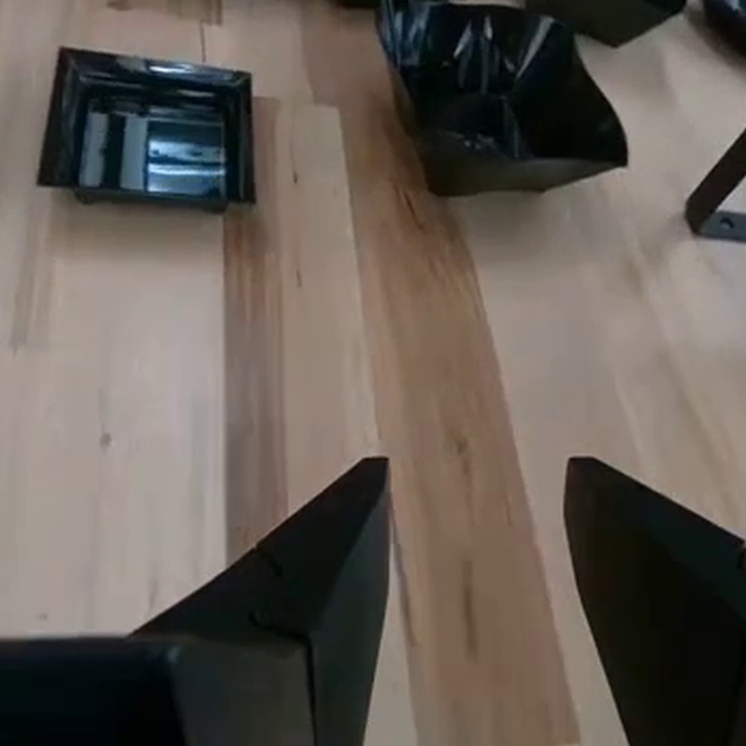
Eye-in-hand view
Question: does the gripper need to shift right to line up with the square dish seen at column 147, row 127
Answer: nope

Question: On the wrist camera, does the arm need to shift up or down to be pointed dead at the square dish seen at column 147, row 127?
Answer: up

